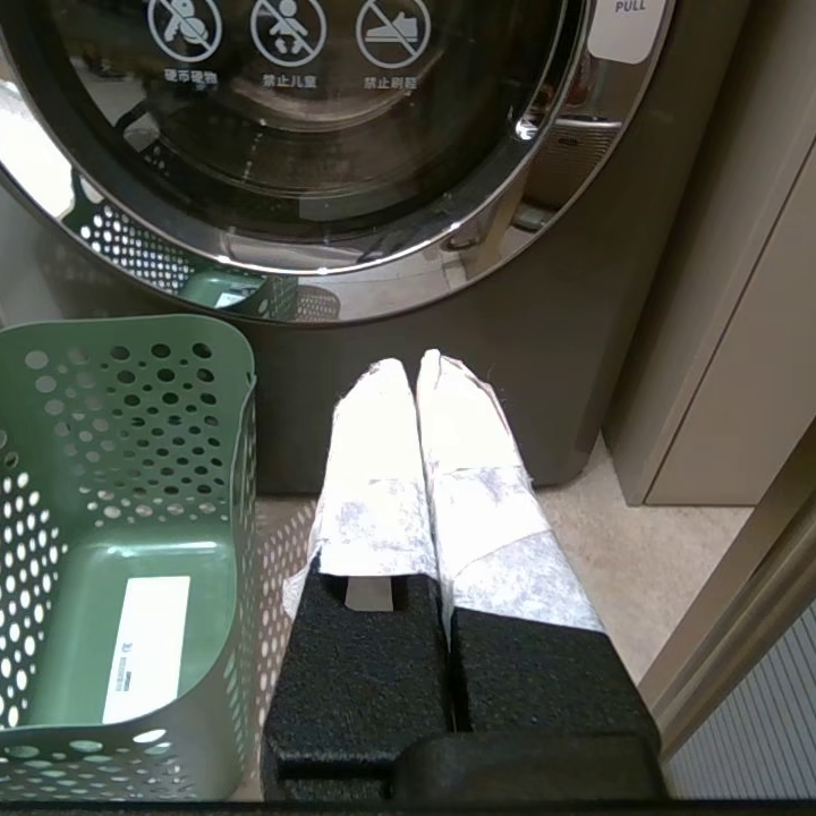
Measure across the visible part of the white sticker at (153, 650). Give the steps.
True size ~ 7.1 cm
Endpoints: (116, 646), (181, 654)
Size in the image = sqrt((181 - 116)**2 + (654 - 646)**2) = 65 px
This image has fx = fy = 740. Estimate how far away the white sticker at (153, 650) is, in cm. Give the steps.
Distance = focal length * true size / size in the image = 740 * 7.1 / 65 = 80.8 cm
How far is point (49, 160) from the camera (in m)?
0.583
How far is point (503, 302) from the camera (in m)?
0.696
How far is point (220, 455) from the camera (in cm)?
78.8
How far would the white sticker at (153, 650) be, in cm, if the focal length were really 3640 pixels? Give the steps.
Distance = focal length * true size / size in the image = 3640 * 7.1 / 65 = 397.6 cm
